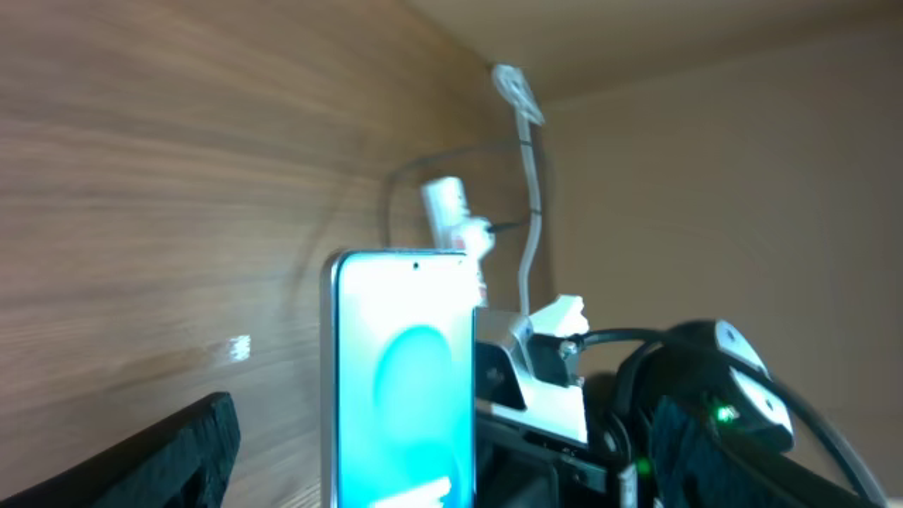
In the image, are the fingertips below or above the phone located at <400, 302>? Below
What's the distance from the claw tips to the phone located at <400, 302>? Approximately 7.1 centimetres
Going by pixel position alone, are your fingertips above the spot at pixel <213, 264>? No
